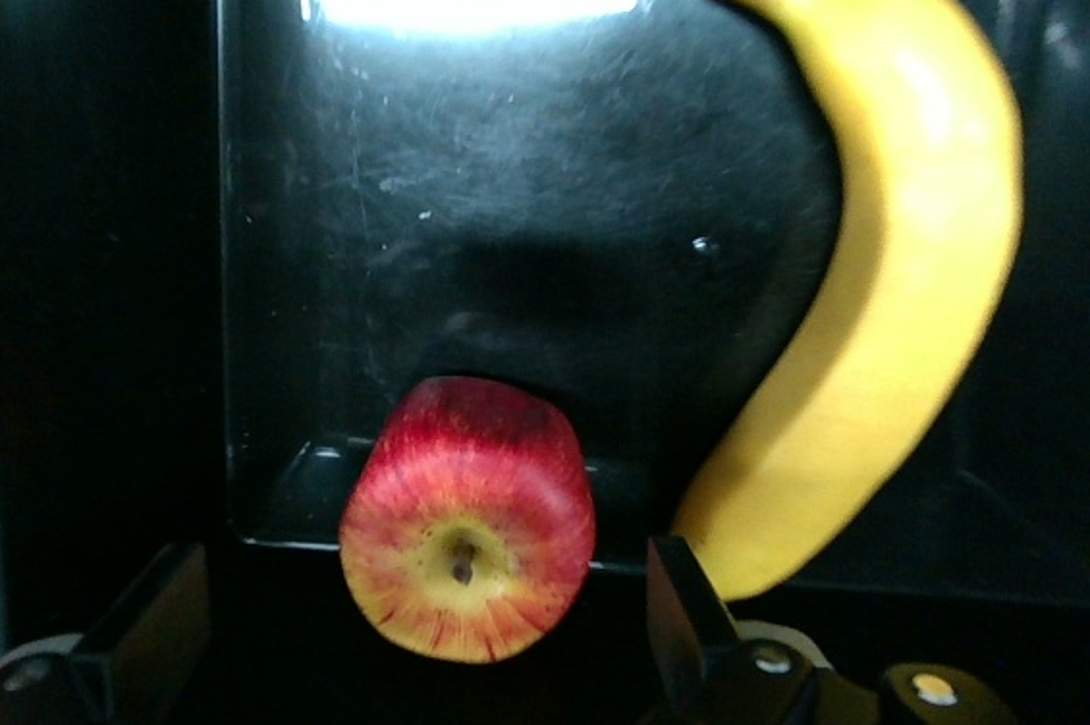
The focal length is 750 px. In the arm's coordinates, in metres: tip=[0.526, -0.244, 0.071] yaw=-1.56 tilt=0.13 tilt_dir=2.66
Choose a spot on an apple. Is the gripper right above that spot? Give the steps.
Apple: pixel (465, 519)
Spot straight below the gripper: (441, 512)
Offset right in the image: about 0.006 m
Offset up in the image: about -0.002 m
Image right, in the arm's axes = (cos(yaw), sin(yaw)) = (cos(-1.56), sin(-1.56)) = (0.011, -1.000)
Image up, in the arm's axes = (-sin(yaw), cos(yaw)) = (1.000, 0.011)
Move = offset right * image right + offset up * image up = 0.006 * (0.011, -1.000) + (-0.002) * (1.000, 0.011) = (-0.002, -0.006) m
Target = tip + move = (0.526, -0.244) + (-0.002, -0.006) = (0.524, -0.250) m
Distance to move = sqrt((-0.002)^2 + (-0.006)^2) = 0.006 m
Lined up (within 0.02 m)? 0.006 < 0.02, so yes
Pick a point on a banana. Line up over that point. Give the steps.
Banana: pixel (898, 247)
Spot straight below the gripper: (441, 512)
Offset right in the image: about 0.118 m
Offset up in the image: about 0.060 m
Image right, in the arm's axes = (cos(yaw), sin(yaw)) = (cos(-1.56), sin(-1.56)) = (0.011, -1.000)
Image up, in the arm's axes = (-sin(yaw), cos(yaw)) = (1.000, 0.011)
Move = offset right * image right + offset up * image up = 0.118 * (0.011, -1.000) + 0.060 * (1.000, 0.011) = (0.061, -0.117) m
Target = tip + move = (0.526, -0.244) + (0.061, -0.117) = (0.587, -0.361) m
Distance to move = sqrt(0.061^2 + (-0.117)^2) = 0.132 m
Already lined up (within 0.02 m)? 0.132 >= 0.02, so no
